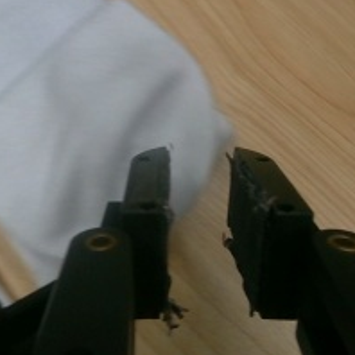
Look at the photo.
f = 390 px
Query: Distance, point 319,212 to the folded sock near 77,130? In meters, please.
Result: 0.096
Query: Distance between point 257,101 and point 22,289 please
In meters, please.
Result: 0.113
Query: What's the front-to-back distance from point 20,253 to point 257,101, relative to the camera? In meters, please.
Result: 0.033
Query: Estimate the true distance between point 165,174 and point 264,226. In meters, please.
Result: 0.027
Query: Depth check: which is nearer the camera, point 22,289 or point 318,259?
Result: point 318,259
Query: Report the depth value at the folded sock near 77,130. In meters, please.
Result: 0.129
Query: camera to point 264,226 distance pls
In meters, please.
Result: 0.078
